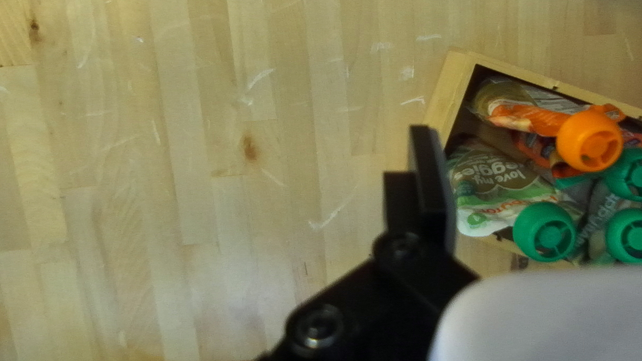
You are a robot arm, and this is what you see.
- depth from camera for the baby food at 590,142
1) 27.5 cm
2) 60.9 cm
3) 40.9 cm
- 1
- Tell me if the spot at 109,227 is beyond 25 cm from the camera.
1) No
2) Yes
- 2
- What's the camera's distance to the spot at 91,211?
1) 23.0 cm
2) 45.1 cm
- 2
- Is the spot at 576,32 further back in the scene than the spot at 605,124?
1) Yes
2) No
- 1
